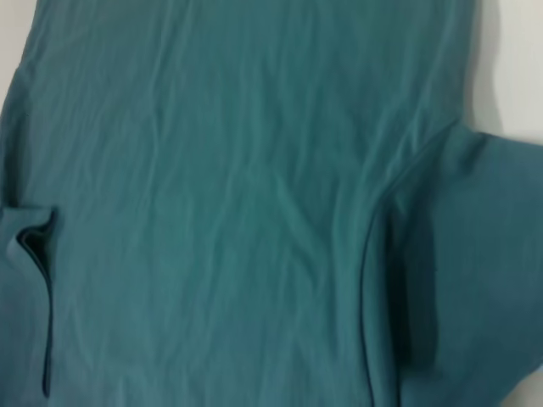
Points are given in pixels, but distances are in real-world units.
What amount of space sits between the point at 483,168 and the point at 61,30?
0.48 metres

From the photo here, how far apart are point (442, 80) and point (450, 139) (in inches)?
1.25

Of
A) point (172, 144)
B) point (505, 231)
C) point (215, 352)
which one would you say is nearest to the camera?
point (505, 231)

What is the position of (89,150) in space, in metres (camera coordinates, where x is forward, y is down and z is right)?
(0.455, -0.048, -0.165)

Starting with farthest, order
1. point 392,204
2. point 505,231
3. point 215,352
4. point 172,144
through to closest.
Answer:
point 172,144
point 215,352
point 392,204
point 505,231

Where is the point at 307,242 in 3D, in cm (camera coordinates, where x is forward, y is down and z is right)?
(28.0, 2.1, 1.7)

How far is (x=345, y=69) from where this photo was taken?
29.5cm

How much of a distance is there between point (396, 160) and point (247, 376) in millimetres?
141

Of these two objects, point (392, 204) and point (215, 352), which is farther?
point (215, 352)

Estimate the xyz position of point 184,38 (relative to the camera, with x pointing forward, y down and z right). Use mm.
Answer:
(405, -131, -72)

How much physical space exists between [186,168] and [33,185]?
223mm

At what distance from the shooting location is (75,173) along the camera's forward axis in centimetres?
45.9

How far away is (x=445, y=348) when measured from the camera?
0.726 ft

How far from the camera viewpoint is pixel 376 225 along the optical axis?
24.9 centimetres

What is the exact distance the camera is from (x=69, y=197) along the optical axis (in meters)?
0.46

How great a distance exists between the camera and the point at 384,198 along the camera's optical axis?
0.26 meters

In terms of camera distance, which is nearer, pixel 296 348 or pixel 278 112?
pixel 296 348

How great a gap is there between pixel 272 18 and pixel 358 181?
0.474 ft

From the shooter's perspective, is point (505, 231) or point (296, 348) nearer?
point (505, 231)

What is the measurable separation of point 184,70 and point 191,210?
0.381 feet

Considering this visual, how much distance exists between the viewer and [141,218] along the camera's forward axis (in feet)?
1.26

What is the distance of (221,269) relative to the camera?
31.8 centimetres

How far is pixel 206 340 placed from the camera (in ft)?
1.02
